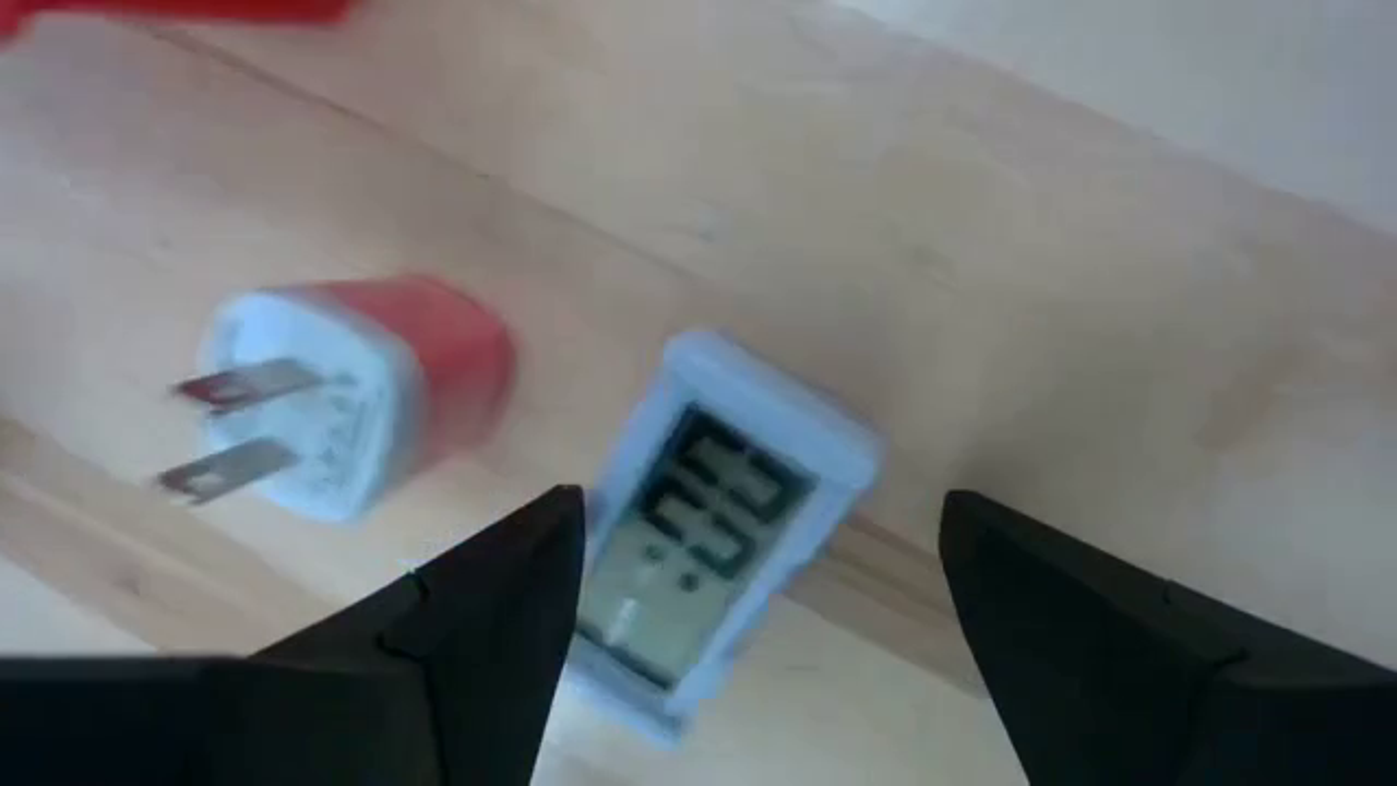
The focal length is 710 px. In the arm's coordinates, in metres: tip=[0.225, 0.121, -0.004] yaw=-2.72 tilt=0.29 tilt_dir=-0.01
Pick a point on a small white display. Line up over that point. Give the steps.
Small white display: at (710, 536)
Spot straight below the gripper: (766, 517)
Offset right in the image: about -0.008 m
Offset up in the image: about -0.002 m
Image right, in the arm's axes = (cos(yaw), sin(yaw)) = (cos(-2.72), sin(-2.72)) = (-0.912, -0.409)
Image up, in the arm's axes = (-sin(yaw), cos(yaw)) = (0.409, -0.912)
Move = offset right * image right + offset up * image up = -0.008 * (-0.912, -0.409) + (-0.002) * (0.409, -0.912) = (0.006, 0.005) m
Target = tip + move = (0.225, 0.121) + (0.006, 0.005) = (0.231, 0.126) m
Distance to move = sqrt(0.006^2 + 0.005^2) = 0.008 m
Lined up before the move (within 0.02 m)? 0.008 < 0.02, so yes
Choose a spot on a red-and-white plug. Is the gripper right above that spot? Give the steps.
Red-and-white plug: at (350, 420)
Spot straight below the gripper: (766, 517)
Offset right in the image: about -0.052 m
Offset up in the image: about 0.018 m
Image right, in the arm's axes = (cos(yaw), sin(yaw)) = (cos(-2.72), sin(-2.72)) = (-0.912, -0.409)
Image up, in the arm's axes = (-sin(yaw), cos(yaw)) = (0.409, -0.912)
Move = offset right * image right + offset up * image up = -0.052 * (-0.912, -0.409) + 0.018 * (0.409, -0.912) = (0.055, 0.005) m
Target = tip + move = (0.225, 0.121) + (0.055, 0.005) = (0.280, 0.126) m
Distance to move = sqrt(0.055^2 + 0.005^2) = 0.055 m
Lined up (within 0.02 m)? 0.055 >= 0.02, so no
